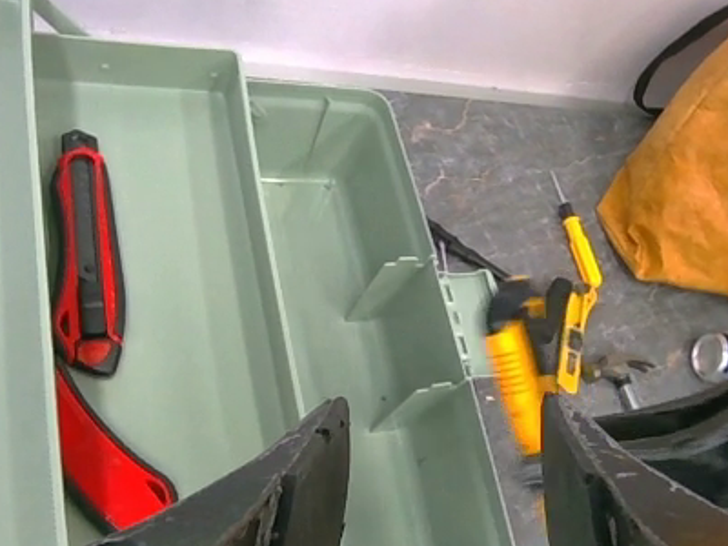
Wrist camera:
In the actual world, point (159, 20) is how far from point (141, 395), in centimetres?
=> Just about 41.1 cm.
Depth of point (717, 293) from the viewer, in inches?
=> 29.2 in, roughly.
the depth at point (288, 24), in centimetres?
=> Approximately 72.5 cm.
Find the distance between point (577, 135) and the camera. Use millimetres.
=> That's 843 mm.
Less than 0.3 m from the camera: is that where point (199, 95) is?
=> No
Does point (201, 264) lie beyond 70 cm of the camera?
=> No
